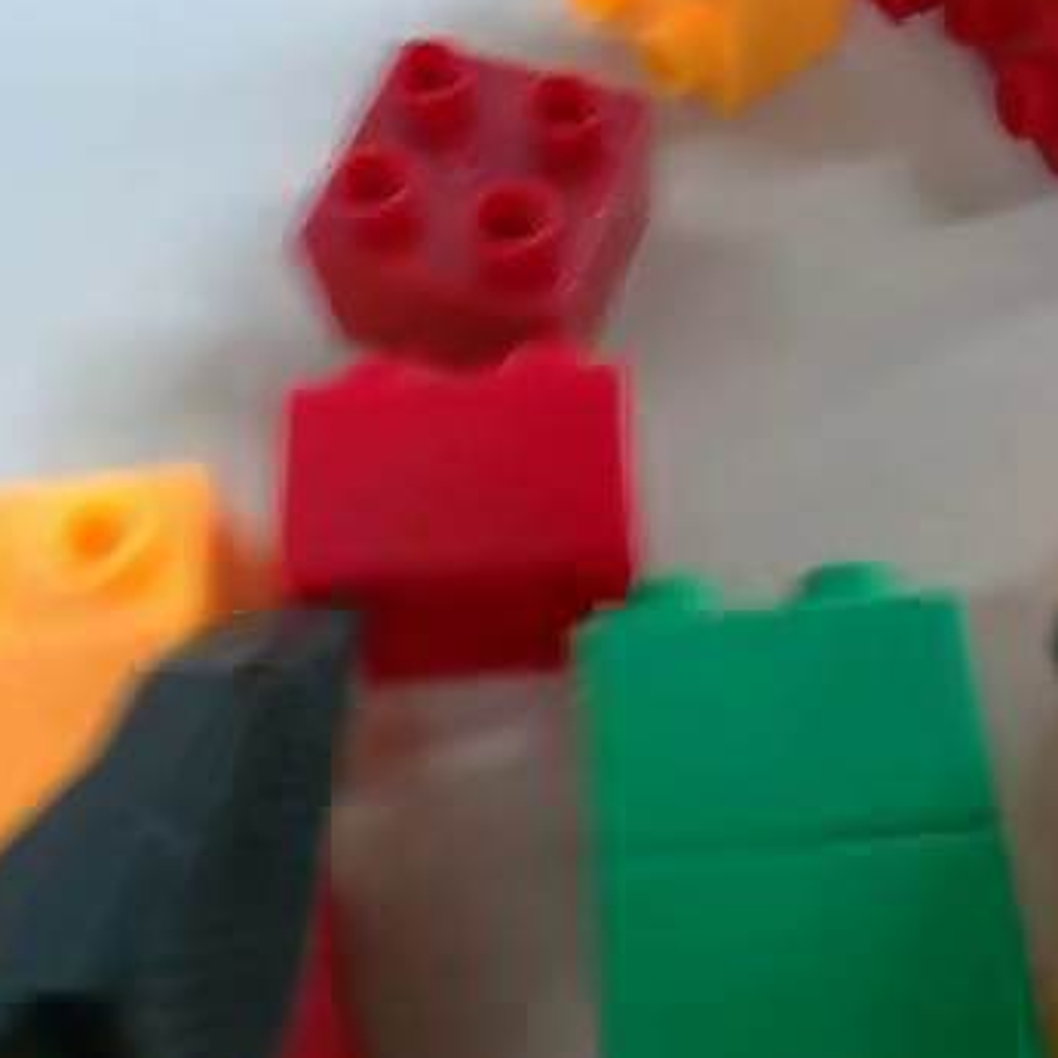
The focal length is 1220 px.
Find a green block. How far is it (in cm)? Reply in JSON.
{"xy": [771, 976], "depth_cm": 8.6}
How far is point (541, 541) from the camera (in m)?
0.10
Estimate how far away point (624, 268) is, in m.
0.14
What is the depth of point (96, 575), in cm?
9.6
